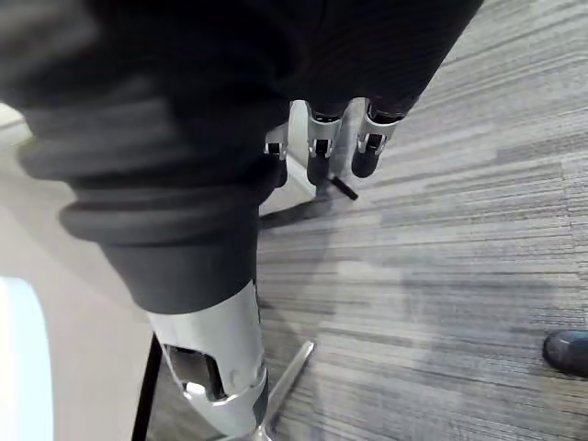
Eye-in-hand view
the spot at column 448, row 227/the spot at column 201, row 339 closer to camera - the spot at column 201, row 339
the spot at column 317, row 374/the spot at column 461, row 369 closer to camera - the spot at column 461, row 369
the spot at column 476, row 115 depth (from camera) - 567 mm
